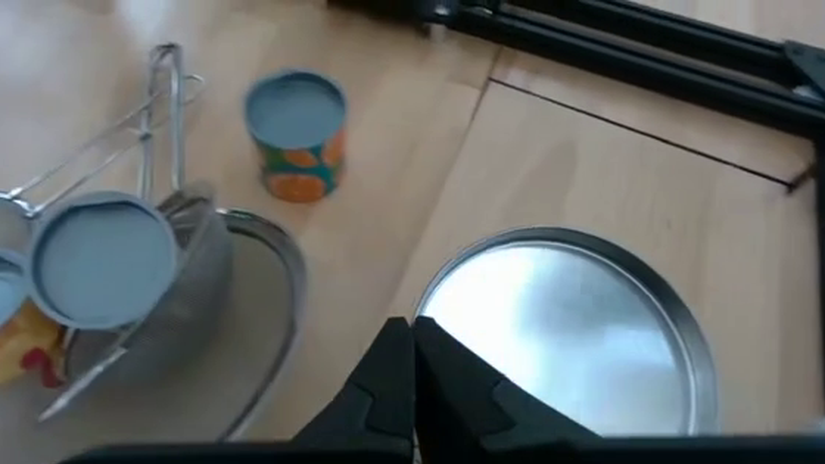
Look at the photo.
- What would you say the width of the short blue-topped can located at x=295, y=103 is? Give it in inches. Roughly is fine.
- Around 2 inches, I'd say.
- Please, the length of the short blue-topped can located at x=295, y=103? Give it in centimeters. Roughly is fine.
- My estimate is 8 centimeters.
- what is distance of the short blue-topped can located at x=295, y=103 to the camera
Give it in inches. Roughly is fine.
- About 11 inches from the camera.
